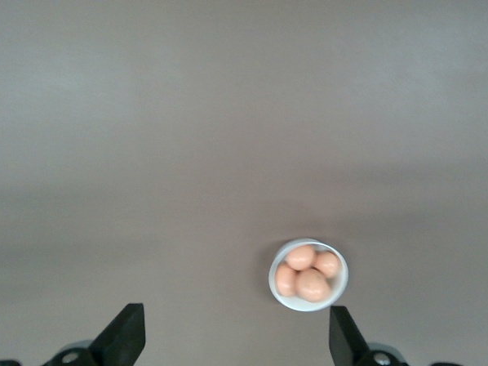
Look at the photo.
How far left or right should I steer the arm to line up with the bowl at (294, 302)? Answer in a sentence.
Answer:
Measured left/right from the fingertips, the bowl sits 6.7 centimetres right.
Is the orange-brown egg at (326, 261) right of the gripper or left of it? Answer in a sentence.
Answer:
In this image, the orange-brown egg at (326, 261) sits on the gripper's right.
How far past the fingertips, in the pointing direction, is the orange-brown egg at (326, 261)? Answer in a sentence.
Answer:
Along the gripper's pointing direction, the orange-brown egg at (326, 261) lies ahead of the fingertips by 31.3 centimetres.
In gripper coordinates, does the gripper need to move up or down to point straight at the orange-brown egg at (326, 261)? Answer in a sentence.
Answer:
For pointing at the orange-brown egg at (326, 261), the required vertical shift in the gripper's own frame is down.
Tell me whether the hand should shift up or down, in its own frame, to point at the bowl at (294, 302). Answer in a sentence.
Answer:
In the end effector's frame, the vertical direction toward the bowl at (294, 302) is down.
